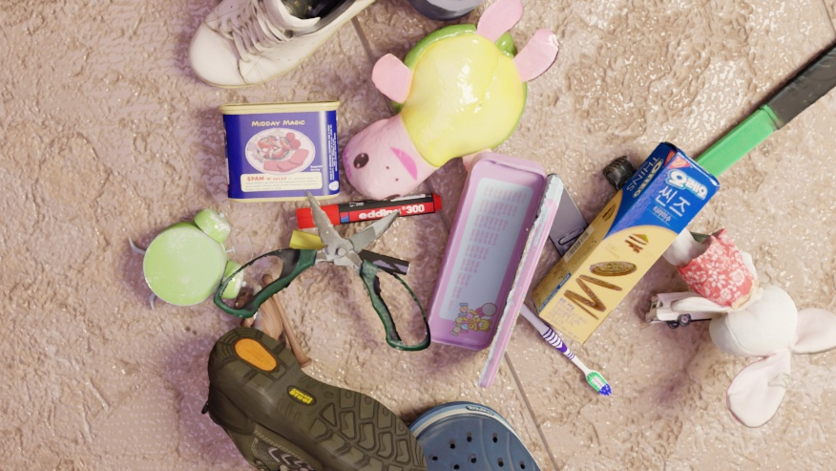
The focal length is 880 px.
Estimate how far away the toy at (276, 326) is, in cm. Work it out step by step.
Edges: (263, 274), (304, 367)
True size ≈ 10.3 cm
Size in the image = √((304 − 263)² + (367 − 274)²) = 102 px
Distance = focal length × true size / size in the image = 880 × 10.3 / 102 = 88.9 cm
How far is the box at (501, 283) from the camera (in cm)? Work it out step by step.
Edges: (551, 174), (480, 386)
True size ≈ 21.1 cm
Size in the image = √((551 − 480)² + (386 − 174)²) = 224 px
Distance = focal length × true size / size in the image = 880 × 21.1 / 224 = 82.9 cm
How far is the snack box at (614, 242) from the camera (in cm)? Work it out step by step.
Edges: (696, 163), (552, 326)
True size ≈ 21.1 cm
Size in the image = √((696 − 552)² + (326 − 163)²) = 217 px
Distance = focal length × true size / size in the image = 880 × 21.1 / 217 = 85.6 cm
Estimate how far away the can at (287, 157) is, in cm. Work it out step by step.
Edges: (225, 149), (338, 149)
True size ≈ 11.0 cm
Size in the image = 338 − 225 = 113 px
Distance = focal length × true size / size in the image = 880 × 11.0 / 113 = 85.7 cm
